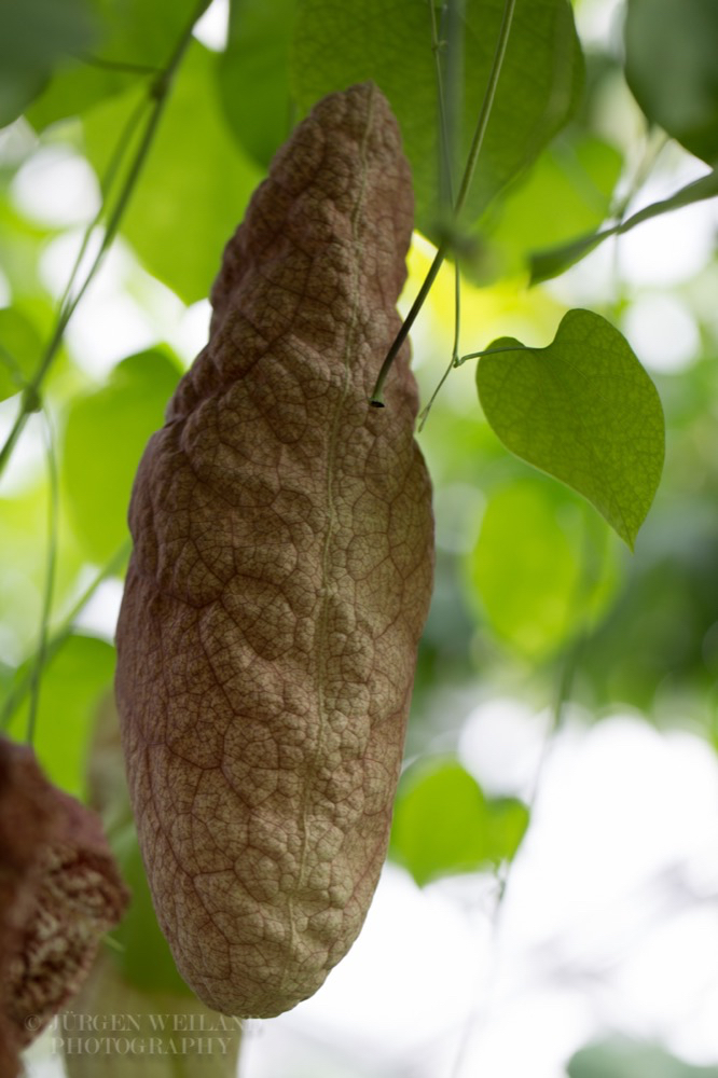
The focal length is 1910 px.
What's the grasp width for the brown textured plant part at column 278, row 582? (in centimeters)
approximately 8 cm

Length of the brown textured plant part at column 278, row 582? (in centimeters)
approximately 24 cm

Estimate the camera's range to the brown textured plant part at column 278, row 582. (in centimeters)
approximately 49 cm

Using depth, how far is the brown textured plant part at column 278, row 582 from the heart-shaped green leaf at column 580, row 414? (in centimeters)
approximately 10 cm

